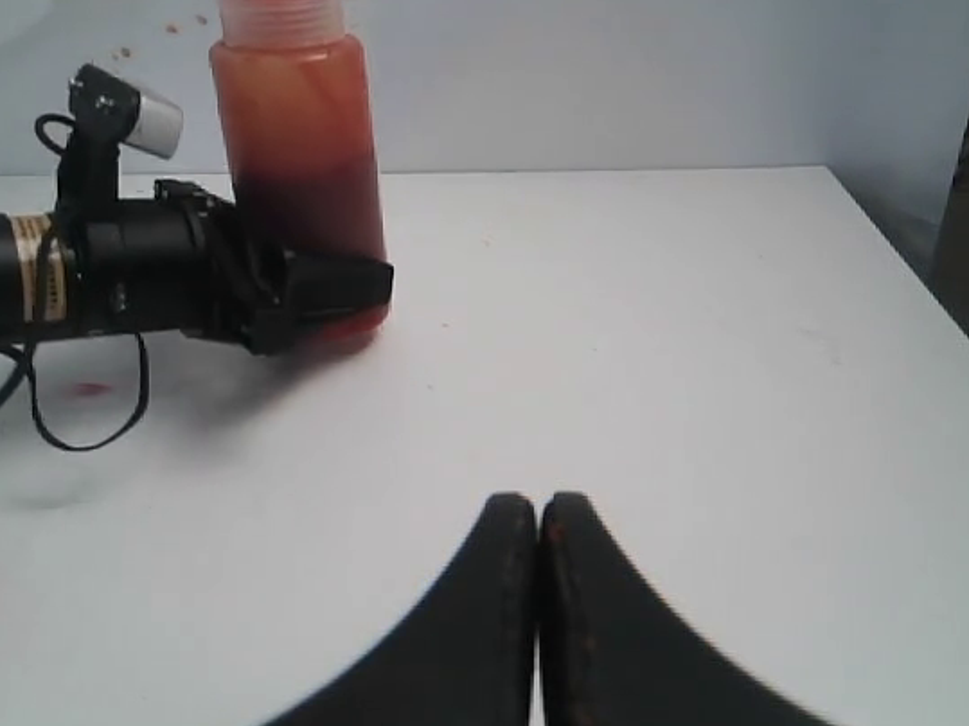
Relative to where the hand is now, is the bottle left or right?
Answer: left
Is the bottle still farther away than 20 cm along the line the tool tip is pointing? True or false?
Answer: true
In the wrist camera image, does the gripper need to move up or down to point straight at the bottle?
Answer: up
